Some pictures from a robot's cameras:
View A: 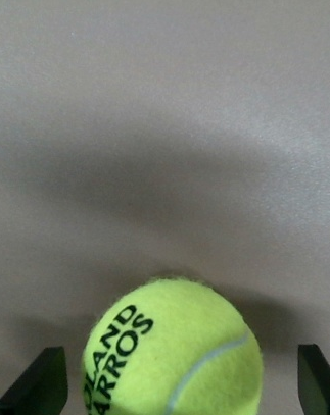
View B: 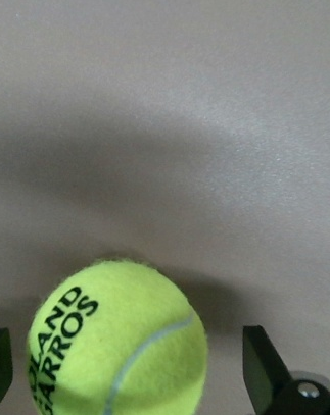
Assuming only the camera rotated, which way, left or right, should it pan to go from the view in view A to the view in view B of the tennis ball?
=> right
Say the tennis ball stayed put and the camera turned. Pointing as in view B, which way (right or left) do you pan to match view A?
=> left
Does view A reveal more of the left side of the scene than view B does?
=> yes
